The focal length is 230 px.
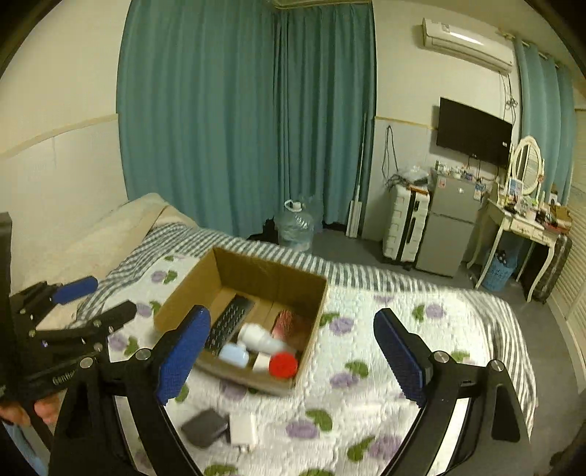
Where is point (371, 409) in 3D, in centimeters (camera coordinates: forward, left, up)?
(24.7, -11.4, -23.4)

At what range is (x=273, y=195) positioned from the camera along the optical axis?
7.525 feet

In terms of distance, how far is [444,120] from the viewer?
1.331 meters

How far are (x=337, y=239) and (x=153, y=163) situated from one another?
1715 mm

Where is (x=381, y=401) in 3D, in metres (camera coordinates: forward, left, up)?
(0.252, -0.129, -0.226)

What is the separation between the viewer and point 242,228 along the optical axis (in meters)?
1.908

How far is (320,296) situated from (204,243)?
38.9cm

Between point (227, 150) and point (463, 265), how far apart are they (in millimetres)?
2306

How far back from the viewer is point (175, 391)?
0.065 meters

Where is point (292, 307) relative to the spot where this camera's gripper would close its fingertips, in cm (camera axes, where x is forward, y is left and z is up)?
(30.8, 0.1, -8.6)

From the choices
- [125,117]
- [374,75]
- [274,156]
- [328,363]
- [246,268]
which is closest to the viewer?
[328,363]

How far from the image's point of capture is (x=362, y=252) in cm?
197.9

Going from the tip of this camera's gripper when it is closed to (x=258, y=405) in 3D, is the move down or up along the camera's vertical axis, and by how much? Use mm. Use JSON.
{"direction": "down", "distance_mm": 209}

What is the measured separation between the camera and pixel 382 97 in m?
1.562

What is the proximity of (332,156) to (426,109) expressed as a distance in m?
1.006

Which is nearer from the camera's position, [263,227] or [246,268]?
[246,268]

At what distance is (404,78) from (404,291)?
193.6cm

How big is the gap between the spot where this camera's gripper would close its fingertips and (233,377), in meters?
0.236

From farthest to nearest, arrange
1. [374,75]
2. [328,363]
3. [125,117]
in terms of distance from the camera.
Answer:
[374,75] → [125,117] → [328,363]

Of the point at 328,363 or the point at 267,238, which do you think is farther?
the point at 267,238

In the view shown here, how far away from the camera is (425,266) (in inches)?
63.98

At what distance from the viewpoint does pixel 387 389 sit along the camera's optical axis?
258 mm

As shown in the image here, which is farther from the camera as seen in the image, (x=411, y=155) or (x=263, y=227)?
(x=263, y=227)

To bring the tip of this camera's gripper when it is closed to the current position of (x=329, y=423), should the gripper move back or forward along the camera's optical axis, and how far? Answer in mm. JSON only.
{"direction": "forward", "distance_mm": 112}

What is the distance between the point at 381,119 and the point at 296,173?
1.011 m

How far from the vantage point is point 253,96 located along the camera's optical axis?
1.564 meters

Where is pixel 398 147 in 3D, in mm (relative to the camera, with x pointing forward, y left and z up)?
(1683, -927, 858)
